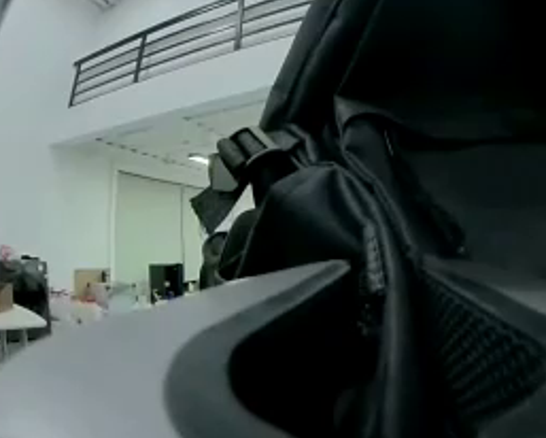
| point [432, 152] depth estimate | 6 in |
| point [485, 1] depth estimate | 4 in |
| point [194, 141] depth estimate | 187 in |
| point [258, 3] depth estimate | 117 in |
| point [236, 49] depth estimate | 119 in |
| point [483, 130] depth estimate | 6 in |
